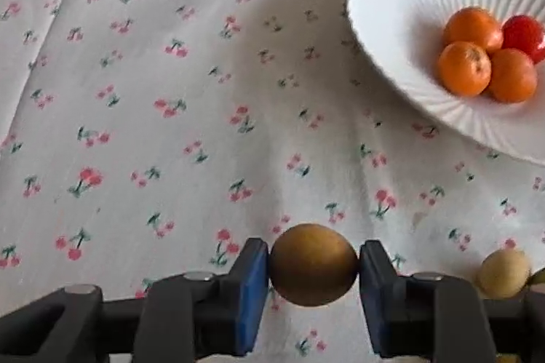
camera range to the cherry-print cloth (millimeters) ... 262
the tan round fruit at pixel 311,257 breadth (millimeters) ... 24
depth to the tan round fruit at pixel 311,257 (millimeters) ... 143
